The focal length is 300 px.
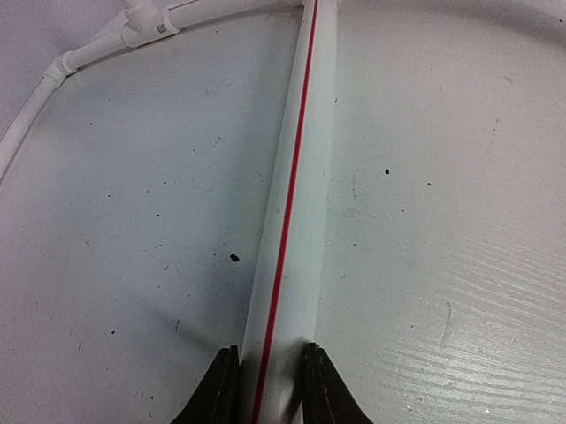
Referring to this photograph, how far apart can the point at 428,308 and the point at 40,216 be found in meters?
0.252

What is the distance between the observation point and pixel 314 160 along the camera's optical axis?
13.3 cm

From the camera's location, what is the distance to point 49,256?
160mm

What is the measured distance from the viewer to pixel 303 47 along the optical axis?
17.4cm

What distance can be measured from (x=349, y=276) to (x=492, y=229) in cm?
6.3

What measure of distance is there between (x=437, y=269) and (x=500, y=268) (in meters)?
0.028

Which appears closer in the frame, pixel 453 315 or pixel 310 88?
pixel 453 315

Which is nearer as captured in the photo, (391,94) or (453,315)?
(453,315)

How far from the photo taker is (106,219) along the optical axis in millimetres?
156

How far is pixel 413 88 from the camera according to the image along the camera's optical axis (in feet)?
0.456

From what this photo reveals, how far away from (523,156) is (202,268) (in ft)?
0.518

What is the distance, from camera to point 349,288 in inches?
4.19

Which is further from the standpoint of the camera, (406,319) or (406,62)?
(406,62)

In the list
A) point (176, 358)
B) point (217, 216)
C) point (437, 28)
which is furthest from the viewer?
point (437, 28)

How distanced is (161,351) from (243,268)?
0.171ft

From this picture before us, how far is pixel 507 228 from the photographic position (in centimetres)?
9.8

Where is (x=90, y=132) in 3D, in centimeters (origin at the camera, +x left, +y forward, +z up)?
(15.1, 20.9, 6.1)

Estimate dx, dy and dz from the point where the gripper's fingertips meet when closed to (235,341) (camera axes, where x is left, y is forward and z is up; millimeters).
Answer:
(16, 15, -1)

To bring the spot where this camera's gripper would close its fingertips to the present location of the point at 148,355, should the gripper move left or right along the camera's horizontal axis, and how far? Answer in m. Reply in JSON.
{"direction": "left", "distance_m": 0.057}

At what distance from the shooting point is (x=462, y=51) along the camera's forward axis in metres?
0.144

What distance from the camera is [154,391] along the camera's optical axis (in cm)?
10.6

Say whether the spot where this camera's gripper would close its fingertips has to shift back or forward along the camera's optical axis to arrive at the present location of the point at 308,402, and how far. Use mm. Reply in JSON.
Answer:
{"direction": "back", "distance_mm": 20}

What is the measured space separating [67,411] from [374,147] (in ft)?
0.688

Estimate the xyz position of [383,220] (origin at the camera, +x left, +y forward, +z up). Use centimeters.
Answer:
(-4.3, 11.4, -0.5)

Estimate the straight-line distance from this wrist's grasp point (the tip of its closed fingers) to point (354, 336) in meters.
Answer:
0.029

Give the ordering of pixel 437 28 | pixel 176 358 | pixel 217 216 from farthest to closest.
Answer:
pixel 437 28 > pixel 217 216 > pixel 176 358

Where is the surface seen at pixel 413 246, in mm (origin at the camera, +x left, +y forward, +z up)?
(-53, 106, -15)
